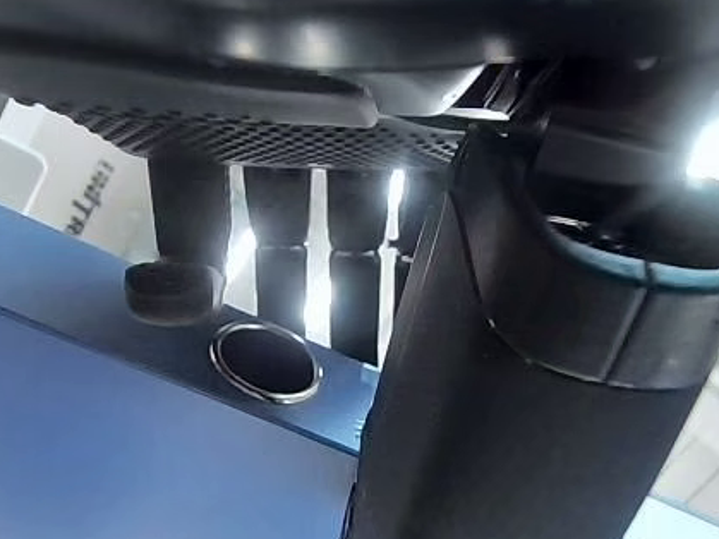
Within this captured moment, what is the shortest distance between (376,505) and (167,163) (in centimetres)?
7.7

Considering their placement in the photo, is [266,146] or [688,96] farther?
[266,146]

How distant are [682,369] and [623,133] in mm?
24

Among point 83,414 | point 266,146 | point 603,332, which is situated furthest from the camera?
point 83,414

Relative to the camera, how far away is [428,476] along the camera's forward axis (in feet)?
0.19

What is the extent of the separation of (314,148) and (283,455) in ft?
0.22

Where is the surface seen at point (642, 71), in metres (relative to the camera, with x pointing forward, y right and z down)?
(0.052, 0.028, -0.019)

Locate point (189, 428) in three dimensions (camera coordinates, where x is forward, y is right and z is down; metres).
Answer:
(0.115, -0.039, 0.036)

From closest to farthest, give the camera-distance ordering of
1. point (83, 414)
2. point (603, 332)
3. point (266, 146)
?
point (603, 332)
point (266, 146)
point (83, 414)

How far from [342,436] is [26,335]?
0.07 meters

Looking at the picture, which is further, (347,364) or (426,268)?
(347,364)

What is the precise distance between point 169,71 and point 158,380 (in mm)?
72

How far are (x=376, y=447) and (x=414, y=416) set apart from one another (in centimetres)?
1.4

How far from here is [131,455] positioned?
0.402 feet

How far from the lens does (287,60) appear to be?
2.19 inches

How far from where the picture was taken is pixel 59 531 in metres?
0.14

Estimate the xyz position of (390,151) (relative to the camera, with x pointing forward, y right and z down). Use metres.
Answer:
(0.094, 0.005, -0.021)

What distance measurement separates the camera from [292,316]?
0.526ft

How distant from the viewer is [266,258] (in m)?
0.15

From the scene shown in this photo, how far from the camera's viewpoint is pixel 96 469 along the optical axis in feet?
0.41

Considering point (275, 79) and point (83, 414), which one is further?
point (83, 414)

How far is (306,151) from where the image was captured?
9.3cm

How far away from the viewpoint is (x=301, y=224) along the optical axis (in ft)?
0.49
